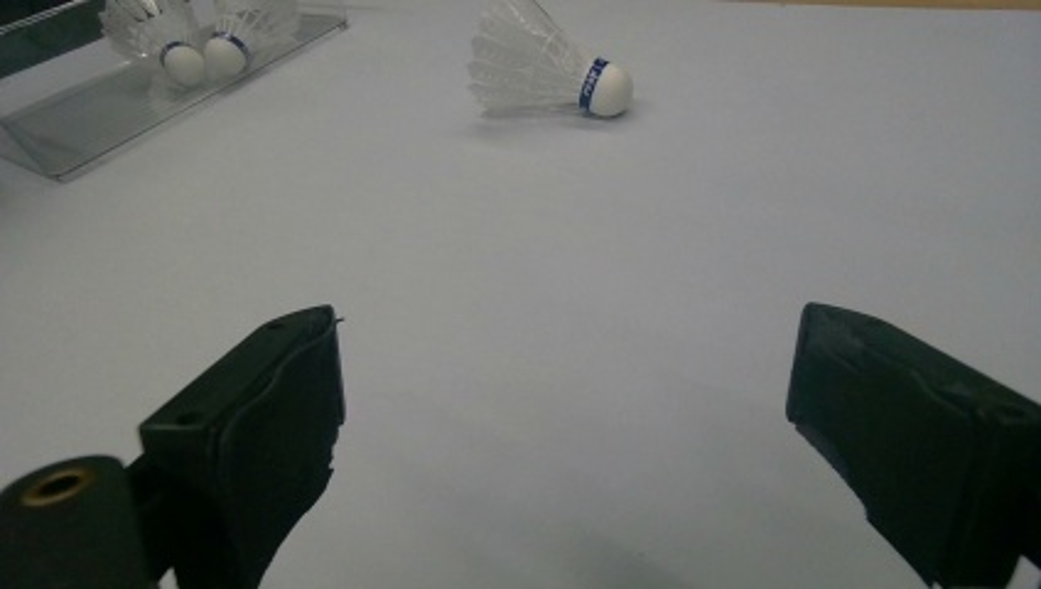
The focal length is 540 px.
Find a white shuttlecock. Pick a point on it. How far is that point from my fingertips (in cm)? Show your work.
Where the fingertips would meet: pixel (561, 325), depth ≈ 11.2 cm
White shuttlecock: pixel (534, 69), depth ≈ 27.2 cm
Ahead = object depth - fingertip depth = 27.2 - 11.2 = 16.0 cm
Right of the fingertips ≈ -0.1 cm
Down from the fingertips ≈ -12.1 cm
Total distance = √(ahead² + right² + down²) = √(16.0² + (-0.1)² + (-12.1)²) = 20.1 cm
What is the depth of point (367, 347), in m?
0.19
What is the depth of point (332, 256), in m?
0.23
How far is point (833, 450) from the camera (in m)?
0.09
